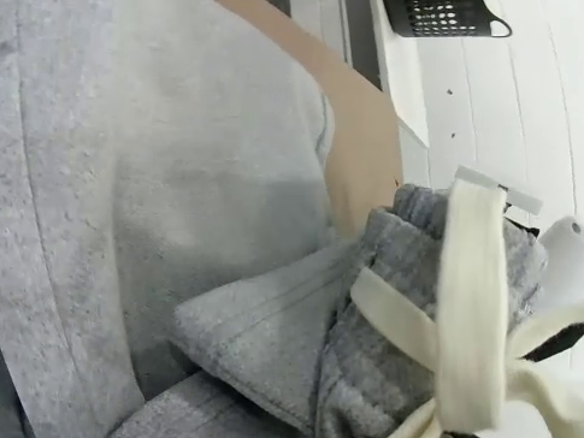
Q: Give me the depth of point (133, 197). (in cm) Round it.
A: roughly 16 centimetres
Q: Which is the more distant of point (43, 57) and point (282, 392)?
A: point (43, 57)
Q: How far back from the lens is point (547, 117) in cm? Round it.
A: roughly 143 centimetres
